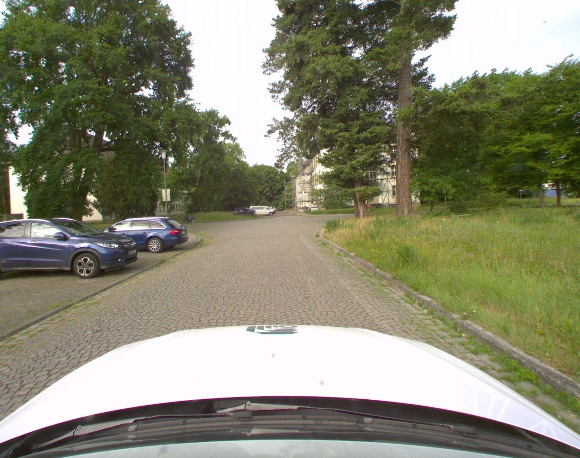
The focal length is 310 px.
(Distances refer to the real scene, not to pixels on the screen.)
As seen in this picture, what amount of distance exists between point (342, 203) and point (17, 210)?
187 feet

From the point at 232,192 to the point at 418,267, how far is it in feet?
237

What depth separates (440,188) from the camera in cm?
1779

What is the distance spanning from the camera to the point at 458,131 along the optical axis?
55.3ft

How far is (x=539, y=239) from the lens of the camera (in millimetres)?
7827

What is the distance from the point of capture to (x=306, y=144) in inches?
839

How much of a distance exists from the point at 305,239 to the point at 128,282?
8.70 meters

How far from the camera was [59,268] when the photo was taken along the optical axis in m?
7.75

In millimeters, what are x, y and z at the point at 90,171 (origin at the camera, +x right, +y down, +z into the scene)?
(-15801, -4499, 23233)

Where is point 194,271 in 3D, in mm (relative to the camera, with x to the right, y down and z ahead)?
(-2472, 1078, 7941)

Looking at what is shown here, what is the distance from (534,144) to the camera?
25.1m

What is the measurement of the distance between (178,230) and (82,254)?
4868mm

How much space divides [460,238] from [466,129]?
11.2m

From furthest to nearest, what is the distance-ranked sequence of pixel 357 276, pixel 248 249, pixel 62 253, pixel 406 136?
pixel 406 136 > pixel 248 249 > pixel 62 253 > pixel 357 276

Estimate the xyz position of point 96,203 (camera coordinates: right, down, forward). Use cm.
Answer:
(-2906, -380, 4441)

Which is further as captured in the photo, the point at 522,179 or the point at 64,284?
the point at 522,179

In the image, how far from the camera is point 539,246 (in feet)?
22.9

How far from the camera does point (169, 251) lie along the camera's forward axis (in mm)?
13012

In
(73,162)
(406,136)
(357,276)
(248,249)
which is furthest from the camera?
(73,162)

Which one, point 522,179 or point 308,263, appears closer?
point 308,263

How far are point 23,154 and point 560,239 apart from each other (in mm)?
36501

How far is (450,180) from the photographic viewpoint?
18.1m

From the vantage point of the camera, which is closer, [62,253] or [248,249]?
[62,253]
